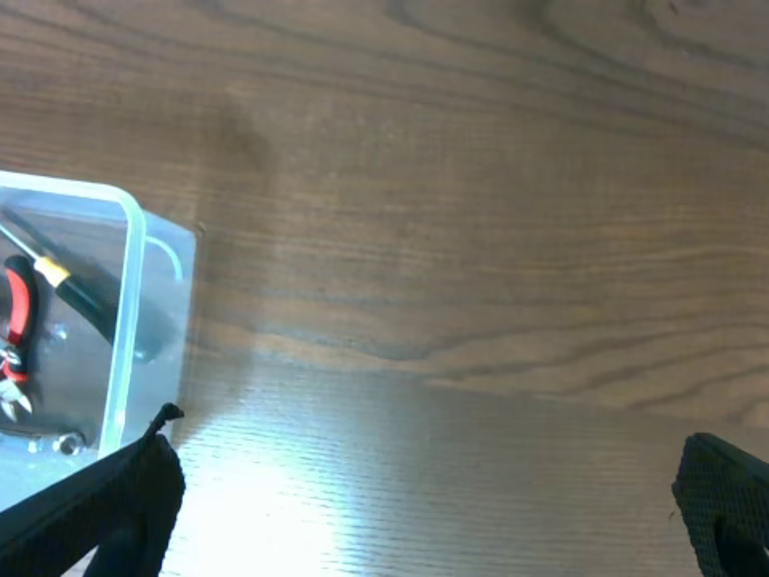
The approach-axis offset between the TCP and the pliers is 20.8 cm.
To line up with the pliers, the gripper must shift left.
